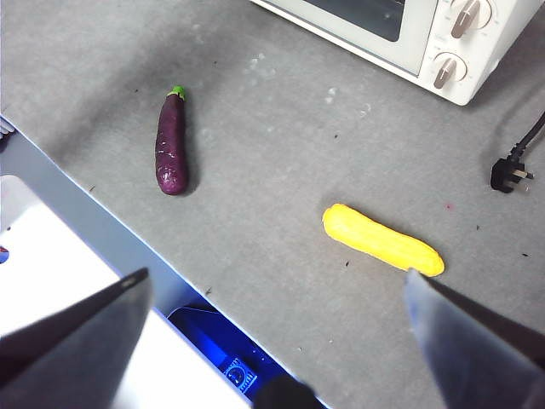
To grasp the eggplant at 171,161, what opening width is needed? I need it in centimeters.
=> 3.4 centimeters
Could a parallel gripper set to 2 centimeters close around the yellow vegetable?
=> no
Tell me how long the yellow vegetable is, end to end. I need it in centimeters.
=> 13.2 centimeters
